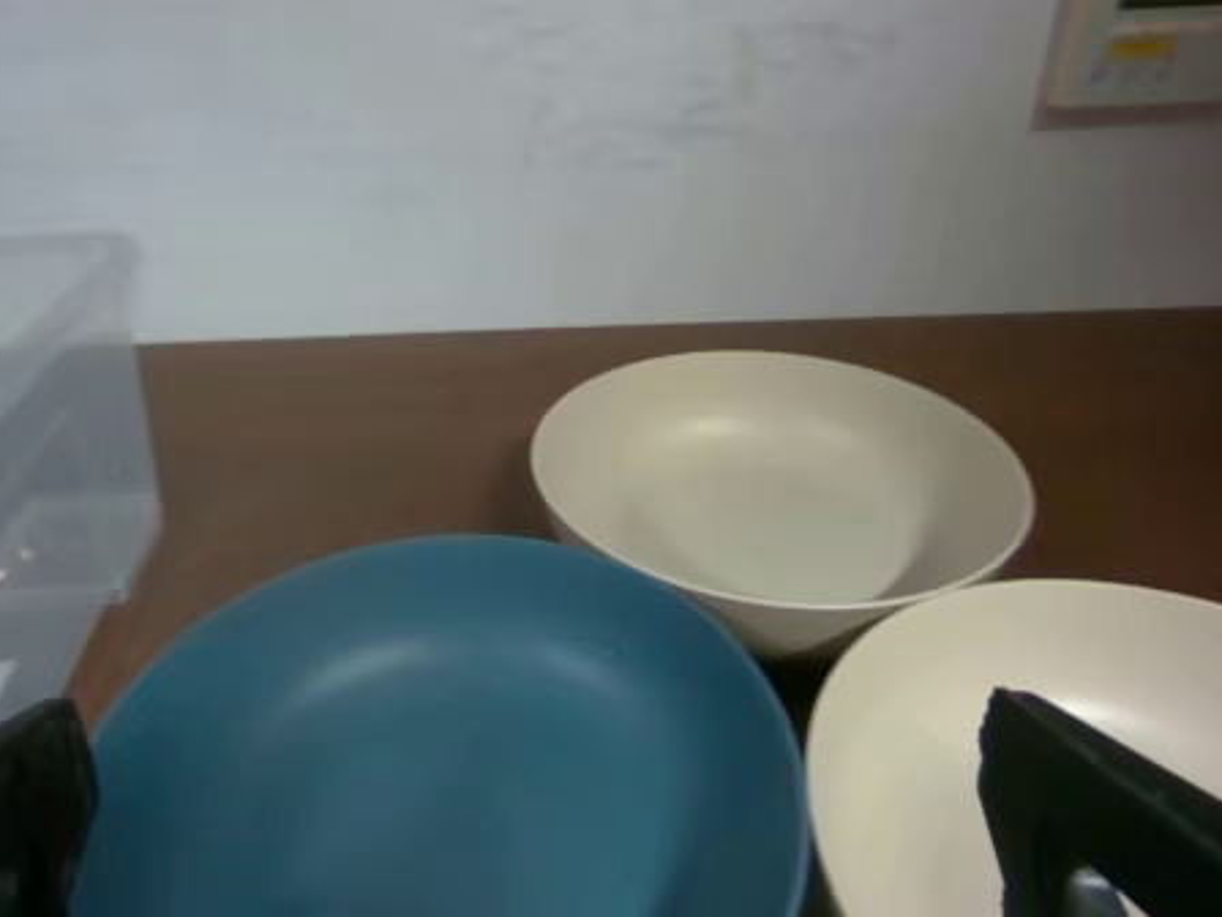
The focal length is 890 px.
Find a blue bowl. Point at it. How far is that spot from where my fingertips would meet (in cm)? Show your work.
Where the fingertips would meet: at (514, 747), depth ≈ 9.5 cm
Blue bowl: at (459, 730), depth ≈ 31.1 cm
Ahead = object depth − fingertip depth = 31.1 − 9.5 = 21.6 cm
Right of the fingertips ≈ -2.0 cm
Down from the fingertips ≈ 7.3 cm
Straight-line distance = √(ahead² + right² + down²) = √(21.6² + (-2.0)² + 7.3²) = 22.9 cm
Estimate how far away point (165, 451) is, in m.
0.487
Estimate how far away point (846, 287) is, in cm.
61.3
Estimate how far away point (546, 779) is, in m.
0.293
